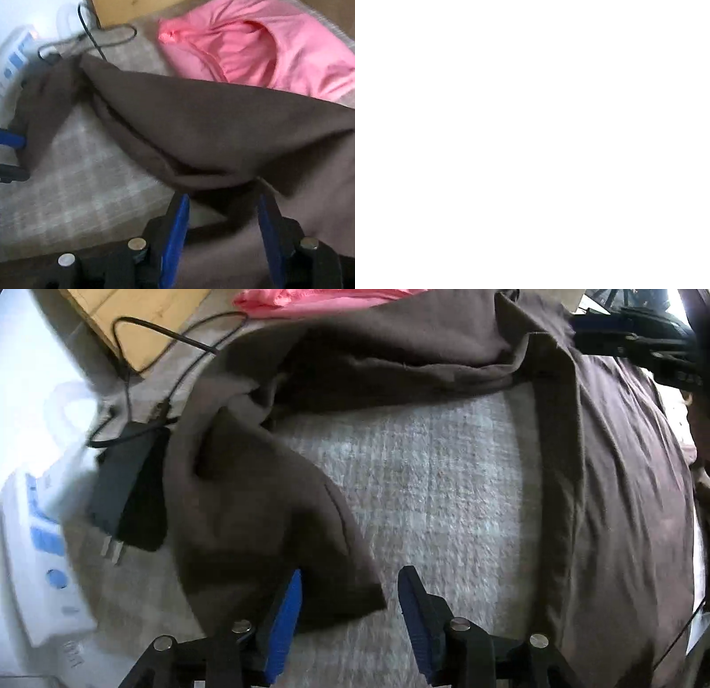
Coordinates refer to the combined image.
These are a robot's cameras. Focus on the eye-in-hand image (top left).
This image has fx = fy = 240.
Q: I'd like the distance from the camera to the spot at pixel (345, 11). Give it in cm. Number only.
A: 24.9
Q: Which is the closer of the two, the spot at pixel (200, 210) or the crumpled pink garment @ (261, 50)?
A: spot at pixel (200, 210)
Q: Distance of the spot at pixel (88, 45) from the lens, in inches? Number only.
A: 14.2
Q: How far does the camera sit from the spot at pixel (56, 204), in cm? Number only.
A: 23.5
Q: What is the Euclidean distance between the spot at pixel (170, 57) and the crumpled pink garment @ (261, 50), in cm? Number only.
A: 11.2
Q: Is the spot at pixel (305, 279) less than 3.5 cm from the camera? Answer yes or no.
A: no
